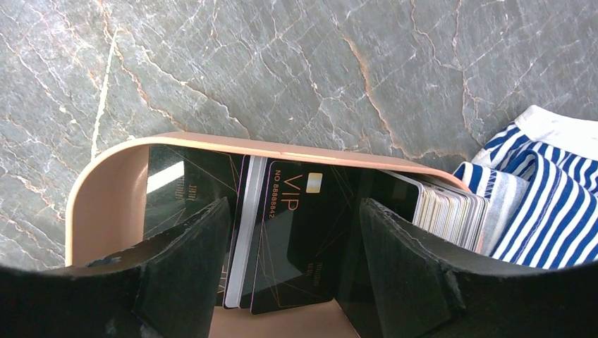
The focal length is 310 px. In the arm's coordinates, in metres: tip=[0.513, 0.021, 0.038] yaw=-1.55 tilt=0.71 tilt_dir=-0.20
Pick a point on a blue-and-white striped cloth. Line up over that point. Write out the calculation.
Blue-and-white striped cloth: pixel (532, 170)
Where the gripper would land: (291, 199)
Offset right in the image ≈ 0.136 m
Offset up in the image ≈ 0.012 m
Image right, in the arm's axes = (cos(yaw), sin(yaw)) = (cos(-1.55), sin(-1.55)) = (0.021, -1.000)
Image up, in the arm's axes = (-sin(yaw), cos(yaw)) = (1.000, 0.021)
Move = offset right * image right + offset up * image up = 0.136 * (0.021, -1.000) + 0.012 * (1.000, 0.021) = (0.015, -0.136) m
Goal = tip + move = (0.513, 0.021) + (0.015, -0.136) = (0.528, -0.115) m
Distance to move = sqrt(0.015^2 + (-0.136)^2) = 0.137 m
Lined up already (within 0.02 m)? 0.137 >= 0.02, so no
